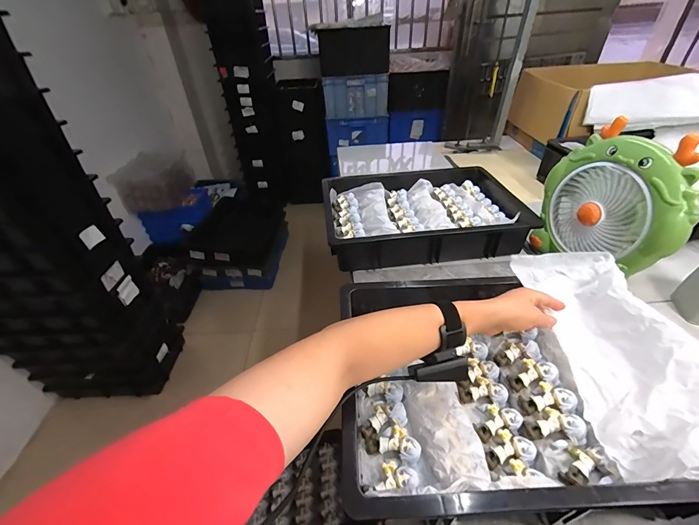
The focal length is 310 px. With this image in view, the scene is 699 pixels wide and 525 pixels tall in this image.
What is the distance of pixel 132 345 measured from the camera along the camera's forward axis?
1372 millimetres

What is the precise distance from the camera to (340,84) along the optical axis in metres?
2.047

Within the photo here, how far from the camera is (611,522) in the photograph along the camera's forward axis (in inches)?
13.56

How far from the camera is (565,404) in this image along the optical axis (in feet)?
1.260

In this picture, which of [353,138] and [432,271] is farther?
[353,138]

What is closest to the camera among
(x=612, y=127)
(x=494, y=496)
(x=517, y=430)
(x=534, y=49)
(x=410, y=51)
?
(x=494, y=496)

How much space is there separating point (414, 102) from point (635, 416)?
2144 mm

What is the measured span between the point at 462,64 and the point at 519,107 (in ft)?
2.649

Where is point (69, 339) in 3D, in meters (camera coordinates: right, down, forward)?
(-1.077, 0.297, 1.210)

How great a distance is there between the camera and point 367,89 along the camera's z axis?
6.663ft

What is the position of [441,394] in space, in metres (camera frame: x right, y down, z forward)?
(0.123, 0.176, 0.421)

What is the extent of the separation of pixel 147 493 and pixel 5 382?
5.722ft

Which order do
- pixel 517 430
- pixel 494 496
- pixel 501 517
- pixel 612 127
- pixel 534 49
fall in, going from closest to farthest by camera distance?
pixel 494 496 < pixel 501 517 < pixel 517 430 < pixel 612 127 < pixel 534 49

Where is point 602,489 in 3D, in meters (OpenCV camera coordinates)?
(0.233, 0.210, 0.290)

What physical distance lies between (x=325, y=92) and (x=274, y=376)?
7.219 feet

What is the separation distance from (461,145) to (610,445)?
1.106 metres

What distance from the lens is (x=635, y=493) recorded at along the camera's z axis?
11.23 inches

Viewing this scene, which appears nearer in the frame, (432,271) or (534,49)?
(432,271)

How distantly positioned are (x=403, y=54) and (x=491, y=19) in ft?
2.648

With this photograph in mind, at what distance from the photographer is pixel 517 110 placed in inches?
46.15

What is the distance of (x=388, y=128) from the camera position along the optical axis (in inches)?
86.87

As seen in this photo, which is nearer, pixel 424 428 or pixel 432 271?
pixel 424 428

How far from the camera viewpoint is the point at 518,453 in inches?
14.61
